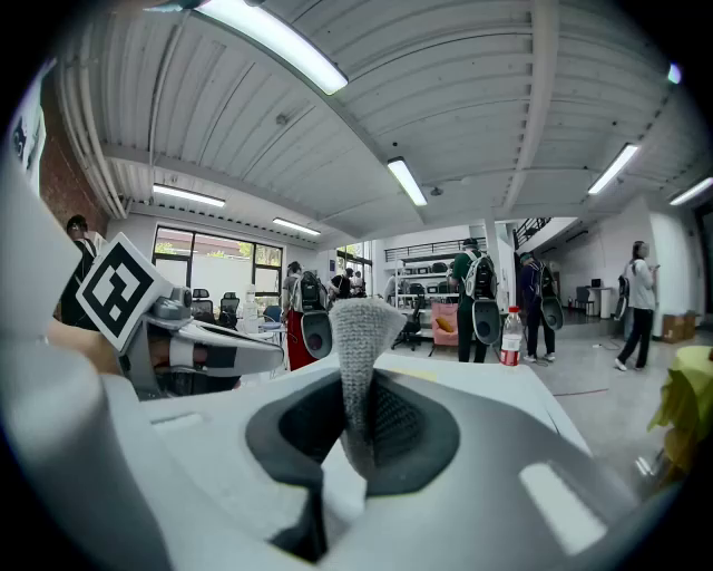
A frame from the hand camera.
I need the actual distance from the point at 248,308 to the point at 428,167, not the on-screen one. 4.52 m or so.
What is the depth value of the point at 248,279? The depth is 4.02 m.
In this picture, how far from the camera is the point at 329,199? Roughly 2.89 m from the viewpoint.
